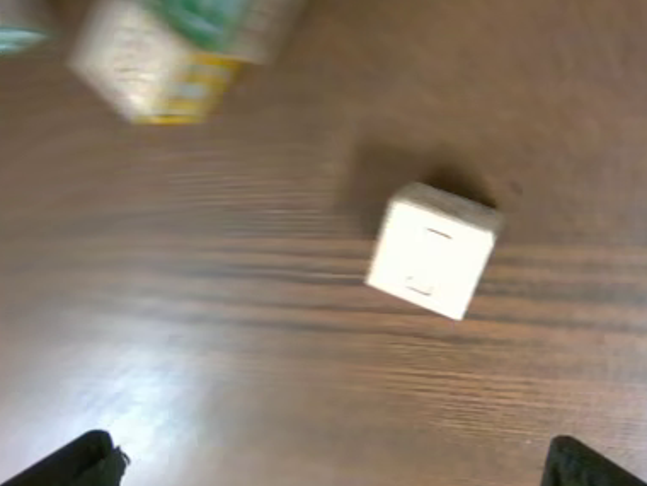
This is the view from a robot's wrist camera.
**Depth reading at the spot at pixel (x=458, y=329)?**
20.0 centimeters.

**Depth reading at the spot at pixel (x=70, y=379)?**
28.4 centimeters.

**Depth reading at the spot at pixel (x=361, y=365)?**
21.9 centimeters.

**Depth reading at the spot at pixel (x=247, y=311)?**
23.3 centimeters.

